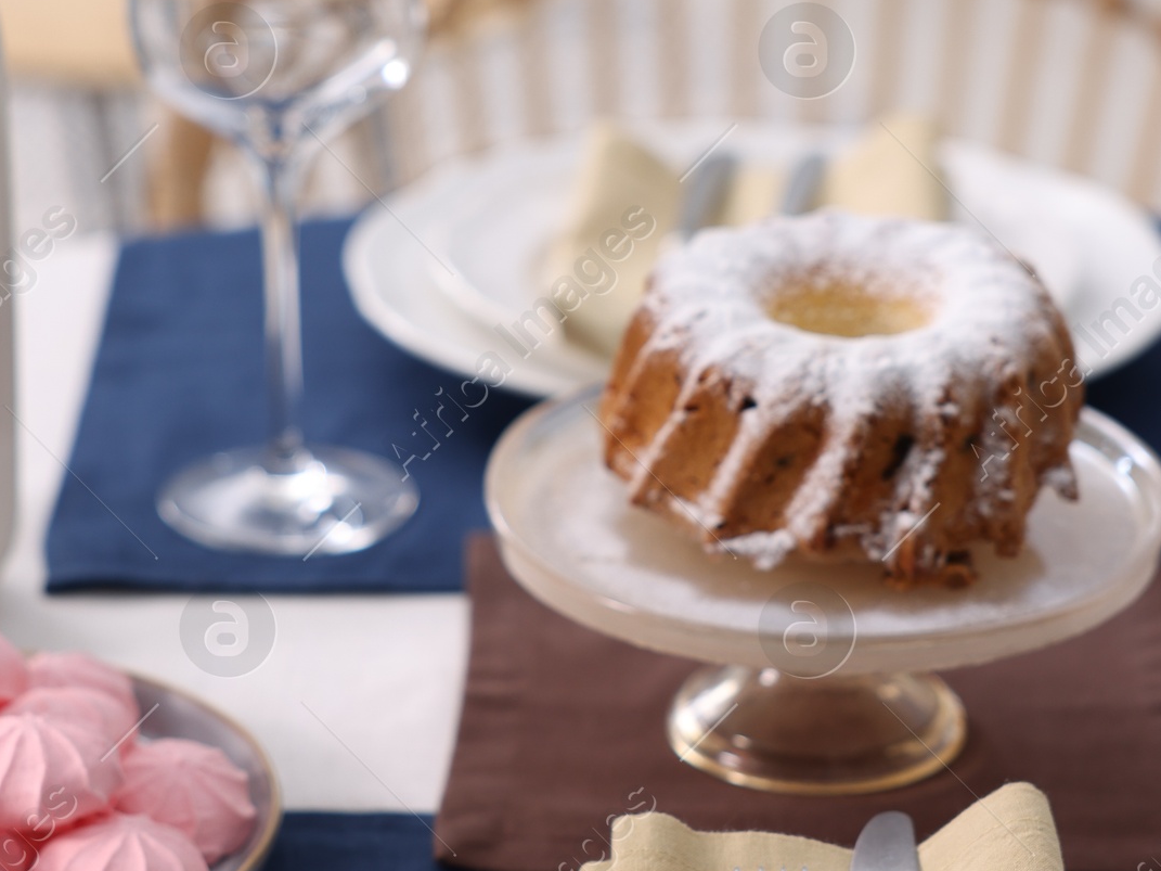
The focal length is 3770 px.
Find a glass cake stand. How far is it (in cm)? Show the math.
Location: (814, 617)
Edge pixels: (528, 592), (1142, 592)
Apparent size = 1142 - 528 = 614 px
Real size ≈ 16.2 cm
Depth = focal length * real size / apparent size = 3770 * 16.2 / 614 = 99.5 cm
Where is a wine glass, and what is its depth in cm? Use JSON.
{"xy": [279, 42], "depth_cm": 111.5}
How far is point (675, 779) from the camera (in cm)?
99.8
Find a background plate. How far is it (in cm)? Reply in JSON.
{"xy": [523, 199], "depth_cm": 129.4}
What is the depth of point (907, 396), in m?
0.980
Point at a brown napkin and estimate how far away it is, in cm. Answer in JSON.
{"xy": [1019, 725], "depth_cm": 102.1}
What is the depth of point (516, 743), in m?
1.016
